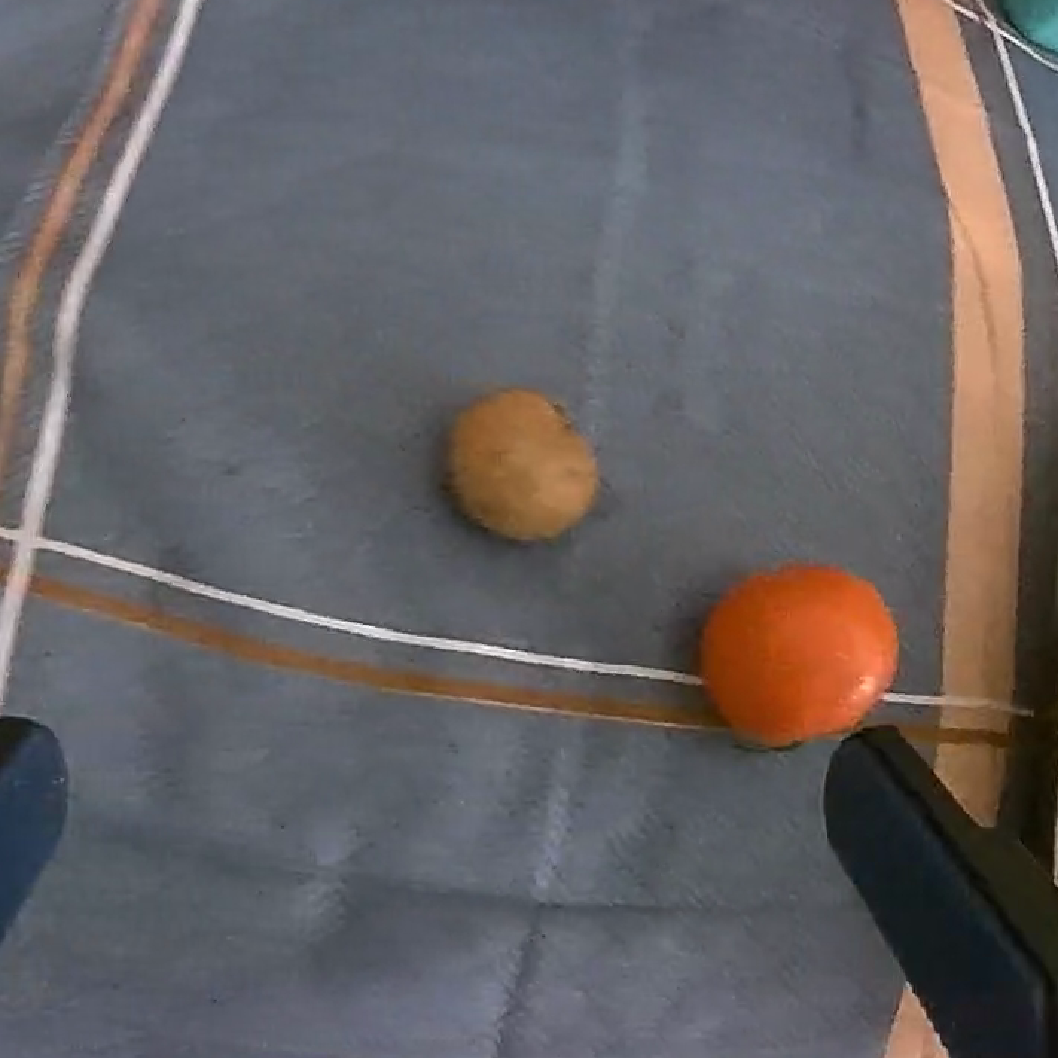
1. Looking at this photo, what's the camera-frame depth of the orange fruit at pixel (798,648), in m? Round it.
0.15 meters
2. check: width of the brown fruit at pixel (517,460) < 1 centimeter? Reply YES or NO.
NO
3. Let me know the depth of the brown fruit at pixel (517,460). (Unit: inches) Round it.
6 inches
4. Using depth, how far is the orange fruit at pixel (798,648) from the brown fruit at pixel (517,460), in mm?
59 millimeters
